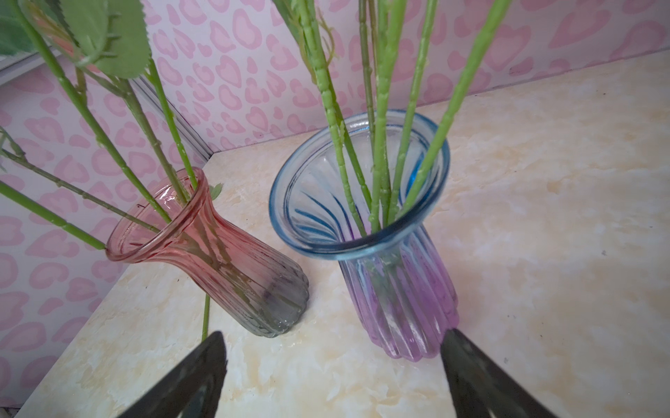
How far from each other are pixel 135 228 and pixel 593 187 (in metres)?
0.505

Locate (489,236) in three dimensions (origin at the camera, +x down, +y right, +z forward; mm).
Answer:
(32, 196, 294)

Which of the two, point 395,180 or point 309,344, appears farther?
point 309,344

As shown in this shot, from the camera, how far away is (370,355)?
0.269 meters

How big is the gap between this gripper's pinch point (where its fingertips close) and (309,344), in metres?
0.239

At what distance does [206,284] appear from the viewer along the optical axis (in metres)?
0.239

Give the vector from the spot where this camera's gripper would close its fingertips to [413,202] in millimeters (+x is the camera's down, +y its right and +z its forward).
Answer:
(-54, 44, 31)

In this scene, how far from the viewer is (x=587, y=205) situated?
0.894 ft

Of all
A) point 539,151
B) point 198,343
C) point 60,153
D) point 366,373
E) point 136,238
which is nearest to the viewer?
point 136,238

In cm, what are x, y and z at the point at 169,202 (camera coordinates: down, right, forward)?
(-0.7, -16.9, 24.3)

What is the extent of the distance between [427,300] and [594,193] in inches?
10.59

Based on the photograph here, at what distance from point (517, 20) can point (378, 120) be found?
0.498 m

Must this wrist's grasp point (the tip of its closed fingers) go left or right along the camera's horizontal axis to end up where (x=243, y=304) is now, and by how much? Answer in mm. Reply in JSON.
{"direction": "left", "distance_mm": 101}

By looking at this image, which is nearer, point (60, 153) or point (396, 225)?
point (396, 225)

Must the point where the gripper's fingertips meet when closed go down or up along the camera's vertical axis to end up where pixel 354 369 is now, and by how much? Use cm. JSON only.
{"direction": "down", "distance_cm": 12.0}

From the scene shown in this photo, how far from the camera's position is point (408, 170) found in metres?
0.140

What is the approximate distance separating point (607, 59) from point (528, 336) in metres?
0.493

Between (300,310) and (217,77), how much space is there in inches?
24.65

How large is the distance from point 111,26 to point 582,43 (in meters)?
0.631

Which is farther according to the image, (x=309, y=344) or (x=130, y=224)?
(x=309, y=344)

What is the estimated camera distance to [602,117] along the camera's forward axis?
33.1 centimetres

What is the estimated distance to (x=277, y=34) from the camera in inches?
20.44

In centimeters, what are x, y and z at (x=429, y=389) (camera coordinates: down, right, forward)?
(16.6, 9.5, 23.1)

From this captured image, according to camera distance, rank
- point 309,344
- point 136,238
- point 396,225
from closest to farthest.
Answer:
point 396,225 → point 136,238 → point 309,344

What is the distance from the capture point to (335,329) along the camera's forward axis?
0.301 metres

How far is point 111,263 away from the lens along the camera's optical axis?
63.9 centimetres

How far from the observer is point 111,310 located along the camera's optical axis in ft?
1.694
